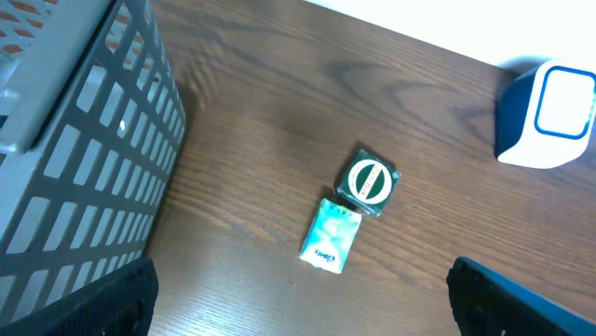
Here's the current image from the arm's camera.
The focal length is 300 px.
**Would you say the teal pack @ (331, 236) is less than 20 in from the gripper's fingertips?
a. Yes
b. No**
a. Yes

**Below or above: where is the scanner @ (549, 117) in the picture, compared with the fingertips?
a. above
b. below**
a. above

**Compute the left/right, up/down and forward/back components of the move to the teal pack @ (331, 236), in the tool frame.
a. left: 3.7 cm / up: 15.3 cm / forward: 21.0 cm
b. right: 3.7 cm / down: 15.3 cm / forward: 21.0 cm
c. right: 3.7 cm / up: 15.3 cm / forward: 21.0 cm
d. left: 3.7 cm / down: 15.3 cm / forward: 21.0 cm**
b. right: 3.7 cm / down: 15.3 cm / forward: 21.0 cm

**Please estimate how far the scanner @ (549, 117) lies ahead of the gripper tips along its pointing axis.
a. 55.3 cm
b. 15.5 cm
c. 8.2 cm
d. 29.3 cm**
d. 29.3 cm

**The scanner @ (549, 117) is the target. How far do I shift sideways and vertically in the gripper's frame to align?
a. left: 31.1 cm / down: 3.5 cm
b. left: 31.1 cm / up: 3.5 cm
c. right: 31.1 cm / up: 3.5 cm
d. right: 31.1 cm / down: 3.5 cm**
d. right: 31.1 cm / down: 3.5 cm

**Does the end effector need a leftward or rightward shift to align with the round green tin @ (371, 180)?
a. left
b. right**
b. right

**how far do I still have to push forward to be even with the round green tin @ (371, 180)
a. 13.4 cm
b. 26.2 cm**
b. 26.2 cm

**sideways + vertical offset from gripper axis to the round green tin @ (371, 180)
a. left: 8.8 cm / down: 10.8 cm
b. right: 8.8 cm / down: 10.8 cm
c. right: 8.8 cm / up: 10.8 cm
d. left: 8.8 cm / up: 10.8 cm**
b. right: 8.8 cm / down: 10.8 cm

